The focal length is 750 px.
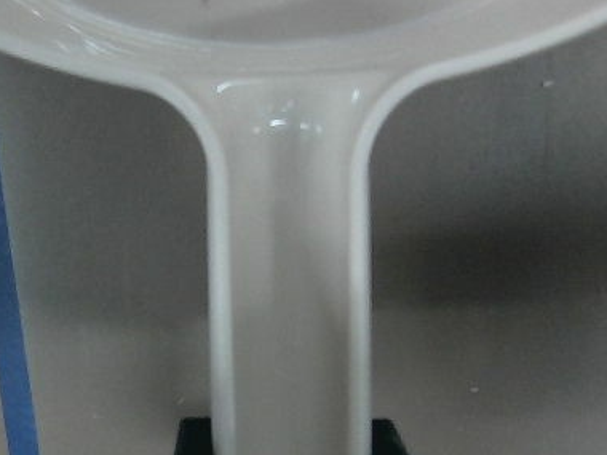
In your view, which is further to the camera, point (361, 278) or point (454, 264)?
point (454, 264)

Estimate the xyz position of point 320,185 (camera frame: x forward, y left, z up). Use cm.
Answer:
(15.8, -0.3, 0.9)

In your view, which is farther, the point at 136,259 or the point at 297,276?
the point at 136,259

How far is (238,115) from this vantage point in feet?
0.514

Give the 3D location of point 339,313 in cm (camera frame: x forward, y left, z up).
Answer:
(15.6, -0.7, -1.8)

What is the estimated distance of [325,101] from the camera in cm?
15.7

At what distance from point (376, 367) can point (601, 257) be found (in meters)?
0.071

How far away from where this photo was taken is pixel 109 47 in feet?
0.612

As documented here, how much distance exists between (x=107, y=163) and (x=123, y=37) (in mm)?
36

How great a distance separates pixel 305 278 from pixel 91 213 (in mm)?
84

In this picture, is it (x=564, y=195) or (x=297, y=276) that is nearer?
(x=297, y=276)

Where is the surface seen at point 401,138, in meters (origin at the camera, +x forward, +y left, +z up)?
(0.212, -0.027, 0.025)

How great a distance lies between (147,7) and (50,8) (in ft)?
0.082

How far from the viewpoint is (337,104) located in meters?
0.157

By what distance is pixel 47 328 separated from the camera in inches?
8.58

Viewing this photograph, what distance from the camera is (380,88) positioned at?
0.155 meters

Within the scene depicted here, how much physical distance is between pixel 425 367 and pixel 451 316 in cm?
1.7

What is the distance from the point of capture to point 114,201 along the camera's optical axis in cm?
21.2

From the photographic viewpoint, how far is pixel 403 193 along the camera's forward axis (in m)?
0.215

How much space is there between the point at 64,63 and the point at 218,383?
0.232 feet

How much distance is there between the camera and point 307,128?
15.8 cm
